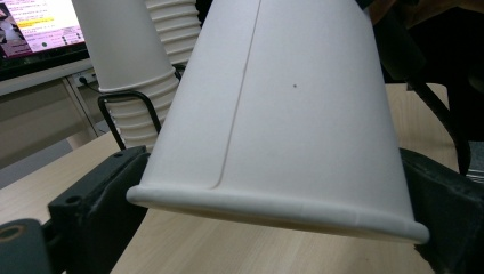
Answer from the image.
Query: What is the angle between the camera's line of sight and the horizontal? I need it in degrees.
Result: 28 deg
